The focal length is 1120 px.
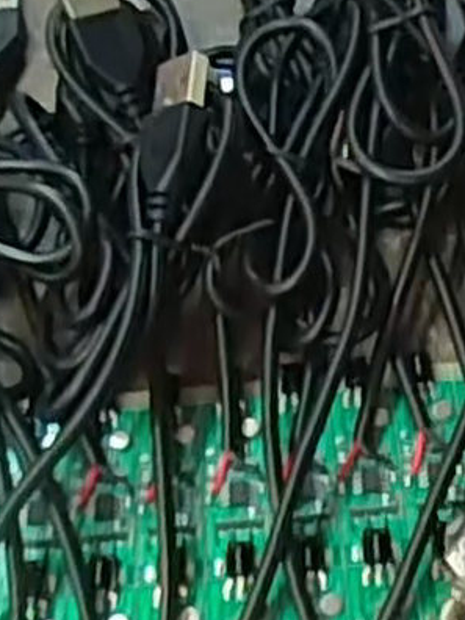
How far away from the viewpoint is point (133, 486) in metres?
0.232

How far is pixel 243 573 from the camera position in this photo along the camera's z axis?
220 mm

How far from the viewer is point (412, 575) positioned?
0.214m

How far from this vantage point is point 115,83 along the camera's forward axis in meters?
0.249

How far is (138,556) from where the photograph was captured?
225 millimetres

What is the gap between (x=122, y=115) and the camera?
25.0 centimetres

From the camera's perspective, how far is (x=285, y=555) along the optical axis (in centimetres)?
21.6

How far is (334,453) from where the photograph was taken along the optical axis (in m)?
0.231

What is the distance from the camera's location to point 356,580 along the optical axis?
8.58 inches

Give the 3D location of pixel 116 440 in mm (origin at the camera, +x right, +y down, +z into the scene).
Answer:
(-24, 27, 238)
